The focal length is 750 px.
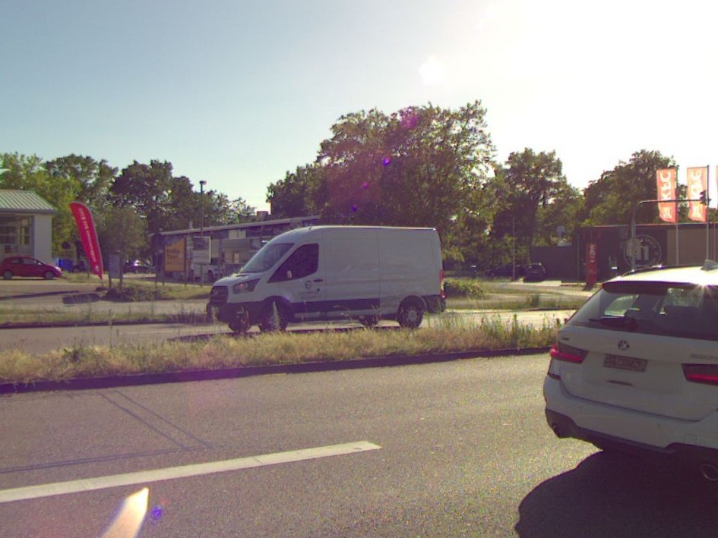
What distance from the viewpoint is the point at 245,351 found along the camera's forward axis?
31.6 feet

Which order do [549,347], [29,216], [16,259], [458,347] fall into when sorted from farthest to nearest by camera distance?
[29,216]
[16,259]
[458,347]
[549,347]

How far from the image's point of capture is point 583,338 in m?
4.87

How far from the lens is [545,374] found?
5.18m

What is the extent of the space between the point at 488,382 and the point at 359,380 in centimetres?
148

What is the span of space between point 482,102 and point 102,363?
27.3 m

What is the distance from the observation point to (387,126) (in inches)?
1376

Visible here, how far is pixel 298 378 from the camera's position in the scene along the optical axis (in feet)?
28.8

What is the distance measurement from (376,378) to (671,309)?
15.2 feet

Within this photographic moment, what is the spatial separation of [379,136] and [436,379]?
23.2 metres

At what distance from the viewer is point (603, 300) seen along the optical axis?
16.1 ft

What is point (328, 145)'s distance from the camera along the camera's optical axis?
31.1m

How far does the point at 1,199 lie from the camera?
52977 mm

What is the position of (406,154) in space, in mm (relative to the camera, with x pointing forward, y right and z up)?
(31444, 1951, 4634)

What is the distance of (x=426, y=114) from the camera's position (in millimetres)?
31566

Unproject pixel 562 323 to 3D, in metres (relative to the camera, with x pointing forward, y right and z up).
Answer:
(5.04, 1.34, -0.34)

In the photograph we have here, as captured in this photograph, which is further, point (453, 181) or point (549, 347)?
point (453, 181)

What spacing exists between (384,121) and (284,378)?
2620cm

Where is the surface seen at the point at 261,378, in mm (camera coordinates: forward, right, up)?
(8805, -1155, -1235)

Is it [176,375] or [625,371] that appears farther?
[176,375]

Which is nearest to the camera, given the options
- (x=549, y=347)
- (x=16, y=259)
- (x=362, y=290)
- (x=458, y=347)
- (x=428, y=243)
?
(x=549, y=347)

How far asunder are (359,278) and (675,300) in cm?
1306

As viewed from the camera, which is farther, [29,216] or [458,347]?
[29,216]
